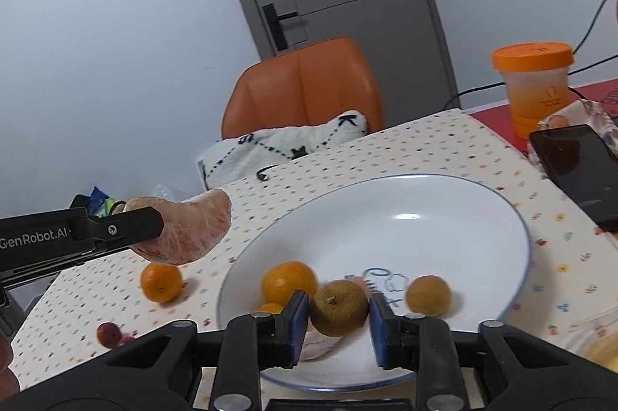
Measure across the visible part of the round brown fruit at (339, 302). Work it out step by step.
True size ≈ 2.1 cm
Endpoints: (339, 279), (339, 336)
Apparent size = 336 − 279 = 57 px
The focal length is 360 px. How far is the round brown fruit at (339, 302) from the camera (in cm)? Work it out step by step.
Distance from the camera = focal length × true size / apparent size = 360 × 2.1 / 57 = 13.3 cm
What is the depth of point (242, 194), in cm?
51.5
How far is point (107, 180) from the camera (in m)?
1.75
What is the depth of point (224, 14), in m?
1.47
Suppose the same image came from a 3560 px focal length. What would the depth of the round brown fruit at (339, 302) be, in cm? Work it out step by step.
Distance from the camera = focal length × true size / apparent size = 3560 × 2.1 / 57 = 131.2 cm
